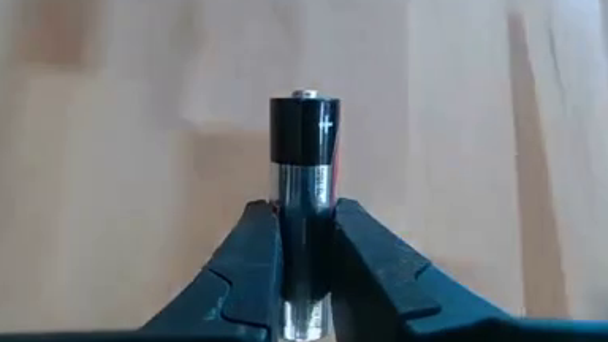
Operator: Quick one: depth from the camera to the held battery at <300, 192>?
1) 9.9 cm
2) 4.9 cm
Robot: 1
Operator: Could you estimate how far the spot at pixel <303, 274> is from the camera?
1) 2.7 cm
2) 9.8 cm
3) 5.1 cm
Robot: 2
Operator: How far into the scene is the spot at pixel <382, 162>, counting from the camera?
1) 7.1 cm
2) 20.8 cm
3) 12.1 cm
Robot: 2
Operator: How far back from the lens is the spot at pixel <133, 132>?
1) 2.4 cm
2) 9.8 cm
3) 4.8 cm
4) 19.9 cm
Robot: 4
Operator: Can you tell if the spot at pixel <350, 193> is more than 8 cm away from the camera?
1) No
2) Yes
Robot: 2
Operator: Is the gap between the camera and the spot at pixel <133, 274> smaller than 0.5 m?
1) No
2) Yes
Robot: 2
